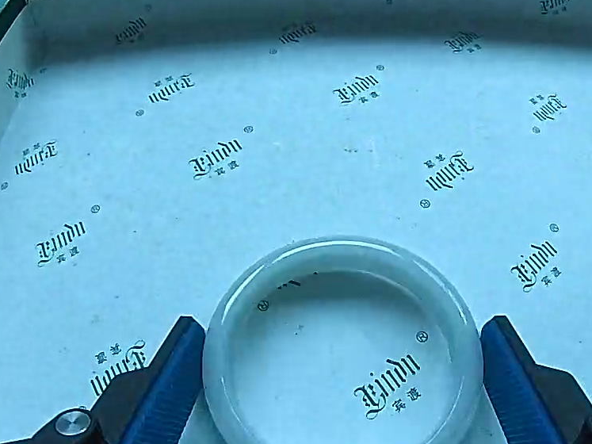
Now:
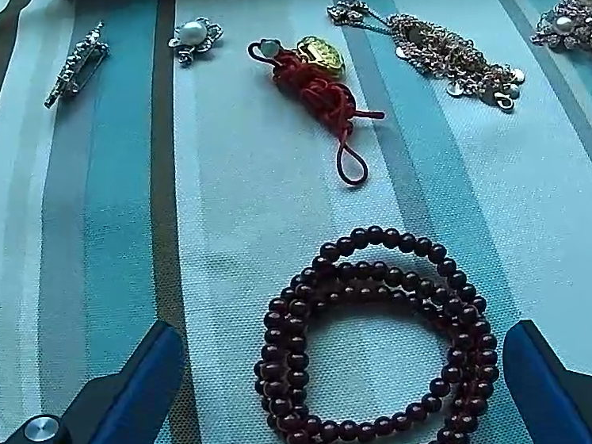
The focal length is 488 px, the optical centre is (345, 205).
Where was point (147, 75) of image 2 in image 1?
out of view
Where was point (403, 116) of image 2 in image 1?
out of view
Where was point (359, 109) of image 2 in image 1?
out of view
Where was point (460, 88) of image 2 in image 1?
out of view
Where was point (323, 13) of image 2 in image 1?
out of view
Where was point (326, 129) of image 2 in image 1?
out of view
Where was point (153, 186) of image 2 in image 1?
out of view
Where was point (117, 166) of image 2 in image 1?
out of view
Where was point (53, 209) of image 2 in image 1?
out of view
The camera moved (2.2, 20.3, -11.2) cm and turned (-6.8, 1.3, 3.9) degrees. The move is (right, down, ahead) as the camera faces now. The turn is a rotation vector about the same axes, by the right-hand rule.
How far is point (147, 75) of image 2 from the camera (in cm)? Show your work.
Same point in image 1: out of view, so can't triangulate
Estimated depth: about 17.5 cm
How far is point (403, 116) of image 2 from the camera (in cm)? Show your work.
Same point in image 1: out of view, so can't triangulate
Estimated depth: about 16.9 cm
